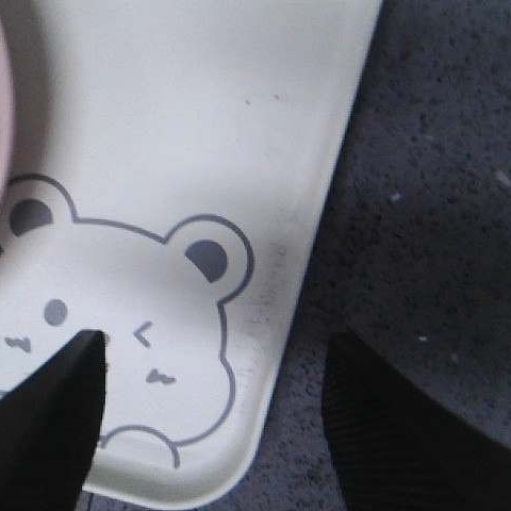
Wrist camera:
How far does the hand need to go straight ahead to be even with the tray at pixel column 181, row 125?
A. 7 centimetres
B. 18 centimetres
C. 9 centimetres
D. 13 centimetres
C.
Compute the x-y correction (end-effector frame, no approach) needed to point the gripper at the tray at pixel column 181, row 125.
A. 1 centimetre to the left, then 4 centimetres up
B. 1 centimetre to the left, then 4 centimetres down
A.
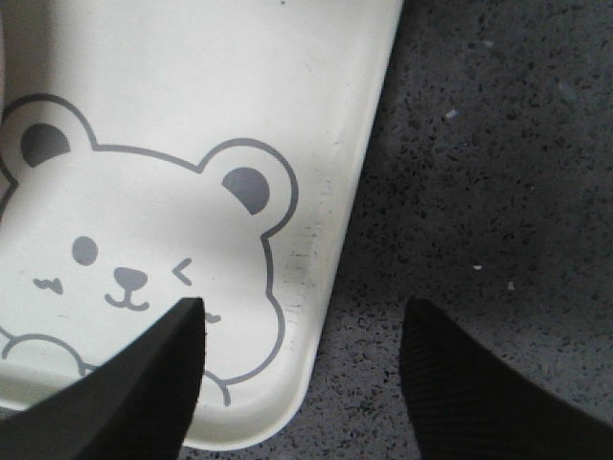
How far does the hand need to go straight ahead to be even with the tray?
A. 14 centimetres
B. 22 centimetres
C. 9 centimetres
D. 5 centimetres
D.
Compute the x-y correction (end-effector frame, no approach) needed to point the gripper at the tray.
A. 4 centimetres to the left, then 4 centimetres down
B. 4 centimetres to the right, then 4 centimetres down
C. 4 centimetres to the left, then 4 centimetres up
D. 4 centimetres to the right, then 4 centimetres up
C.
